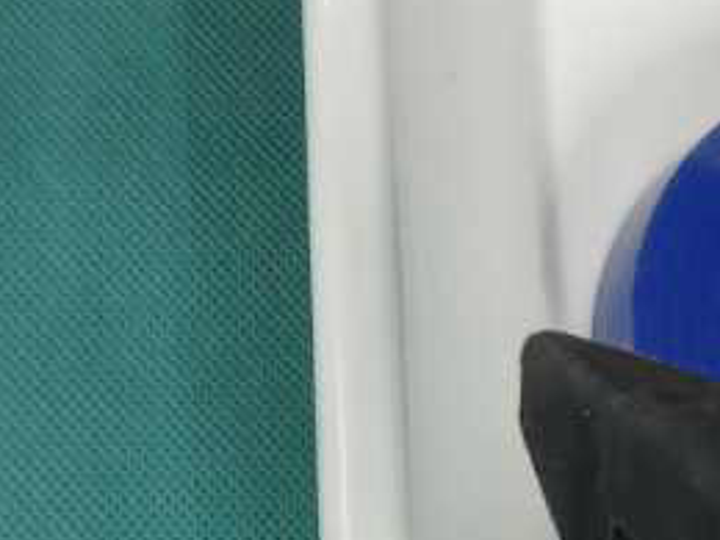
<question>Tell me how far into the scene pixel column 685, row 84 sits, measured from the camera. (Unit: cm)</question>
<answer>Around 26.2 cm.</answer>
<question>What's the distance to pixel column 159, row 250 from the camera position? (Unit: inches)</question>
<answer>9.7 in from the camera.</answer>
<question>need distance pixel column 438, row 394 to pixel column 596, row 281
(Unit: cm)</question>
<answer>Approximately 2.8 cm.</answer>
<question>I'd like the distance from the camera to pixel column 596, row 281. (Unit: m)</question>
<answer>Its depth is about 0.252 m.</answer>
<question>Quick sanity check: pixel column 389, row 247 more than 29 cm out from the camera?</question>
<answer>no</answer>
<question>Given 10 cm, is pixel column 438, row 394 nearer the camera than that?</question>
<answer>no</answer>
